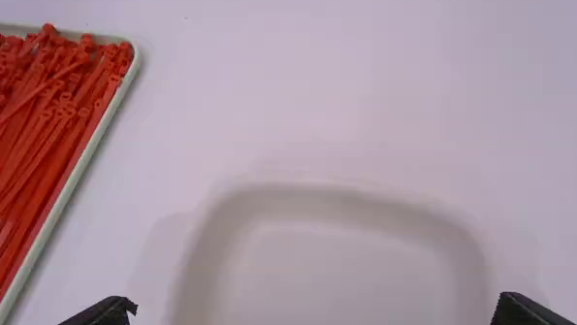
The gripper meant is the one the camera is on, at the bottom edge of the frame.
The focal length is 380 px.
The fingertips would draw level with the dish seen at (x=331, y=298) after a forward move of 4.8 inches.
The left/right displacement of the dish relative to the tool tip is 0.5 inches to the right.
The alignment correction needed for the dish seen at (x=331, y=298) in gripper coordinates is 0.5 inches to the right and 4.3 inches down.
